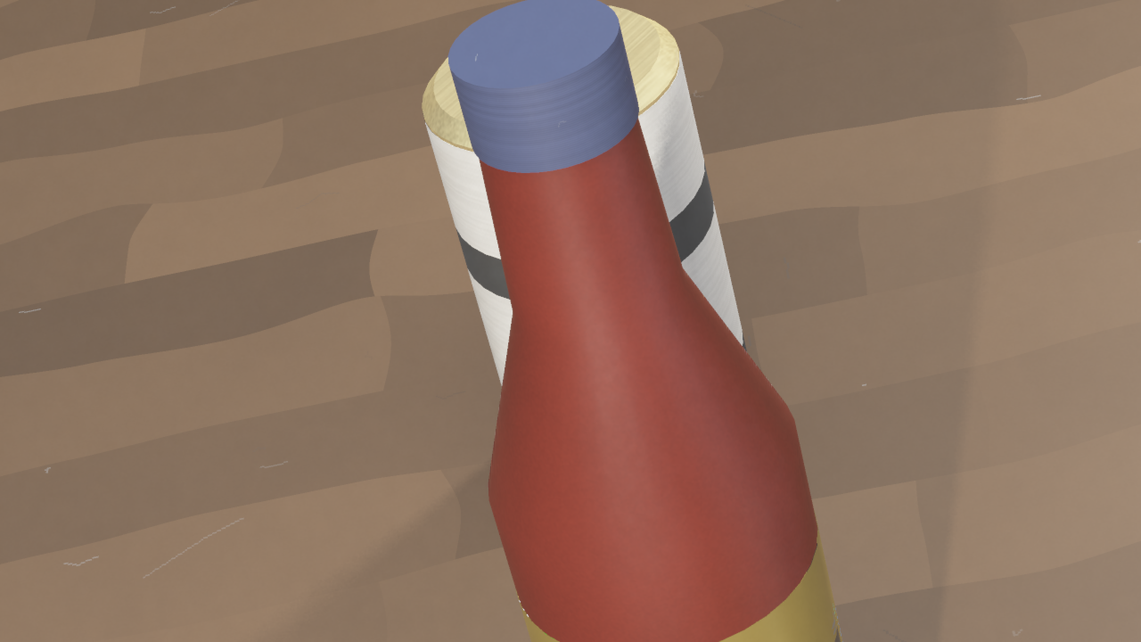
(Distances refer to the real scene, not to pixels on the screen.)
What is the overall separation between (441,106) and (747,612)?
0.210 meters

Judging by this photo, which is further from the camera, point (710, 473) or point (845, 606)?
point (845, 606)

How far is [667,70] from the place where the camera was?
2.209ft

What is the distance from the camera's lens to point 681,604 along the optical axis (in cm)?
50.2

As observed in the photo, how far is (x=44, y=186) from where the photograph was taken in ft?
3.084

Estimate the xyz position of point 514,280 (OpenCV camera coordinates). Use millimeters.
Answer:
(-10, -7, 486)

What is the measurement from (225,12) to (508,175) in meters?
0.567

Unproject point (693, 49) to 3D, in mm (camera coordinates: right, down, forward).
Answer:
(41, -91, 920)

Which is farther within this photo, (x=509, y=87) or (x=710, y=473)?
(x=710, y=473)

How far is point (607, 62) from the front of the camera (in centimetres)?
46.1

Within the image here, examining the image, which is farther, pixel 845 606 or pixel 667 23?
pixel 667 23

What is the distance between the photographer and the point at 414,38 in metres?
0.968

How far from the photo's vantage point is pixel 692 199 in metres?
0.688

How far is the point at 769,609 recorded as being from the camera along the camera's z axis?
51.2 cm

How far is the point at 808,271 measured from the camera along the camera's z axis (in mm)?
801

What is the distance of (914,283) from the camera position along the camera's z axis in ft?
2.576

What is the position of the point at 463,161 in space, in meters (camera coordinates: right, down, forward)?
(-0.026, -0.039, 0.672)

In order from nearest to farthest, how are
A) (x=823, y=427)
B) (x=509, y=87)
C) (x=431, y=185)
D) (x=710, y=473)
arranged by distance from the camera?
(x=509, y=87)
(x=710, y=473)
(x=823, y=427)
(x=431, y=185)

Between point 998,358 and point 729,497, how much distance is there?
26.7cm

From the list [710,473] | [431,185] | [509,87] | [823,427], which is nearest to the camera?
[509,87]

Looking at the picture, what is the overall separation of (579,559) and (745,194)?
1.167 ft

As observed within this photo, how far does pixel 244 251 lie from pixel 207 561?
0.154m
